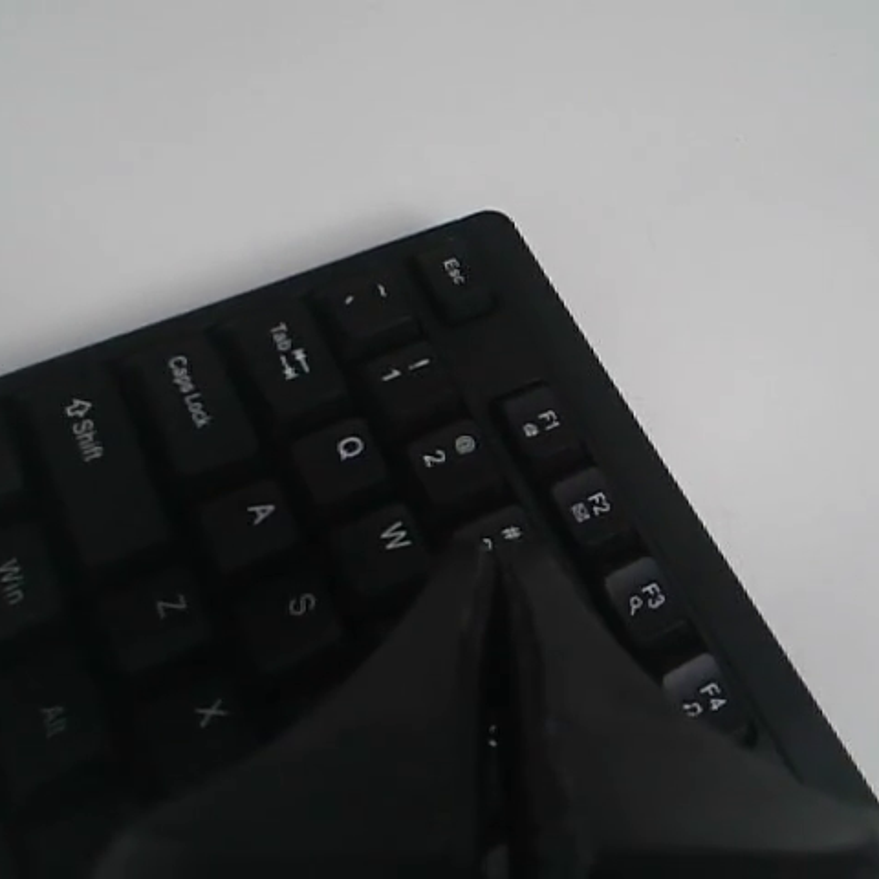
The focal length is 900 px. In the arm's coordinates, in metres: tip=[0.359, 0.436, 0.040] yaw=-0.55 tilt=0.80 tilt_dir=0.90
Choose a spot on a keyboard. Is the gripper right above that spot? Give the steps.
Keyboard: at (169, 526)
Spot straight below the gripper: (449, 703)
Gap right in the image ≈ -0.051 m
Gap up in the image ≈ 0.026 m
Image right, in the arm's axes = (cos(yaw), sin(yaw)) = (cos(-0.55), sin(-0.55)) = (0.853, -0.523)
Image up, in the arm's axes = (-sin(yaw), cos(yaw)) = (0.523, 0.853)
Move = gap right · image right + gap up · image up = -0.051 · (0.853, -0.523) + 0.026 · (0.523, 0.853) = (-0.030, 0.049) m
New position = tip + move = (0.359, 0.436) + (-0.030, 0.049) = (0.329, 0.485) m
Length of the move = √((-0.030)² + 0.049²) = 0.057 m
Lined up (within 0.02 m)? 0.057 ≥ 0.02, so no
